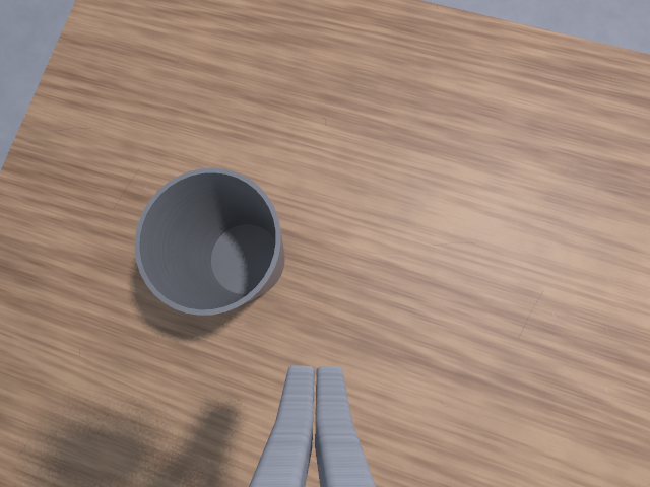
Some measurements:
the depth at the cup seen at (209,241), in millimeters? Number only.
341
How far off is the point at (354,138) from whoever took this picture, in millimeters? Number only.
359
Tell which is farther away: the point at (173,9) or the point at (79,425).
point at (173,9)
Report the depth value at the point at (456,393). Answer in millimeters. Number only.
322
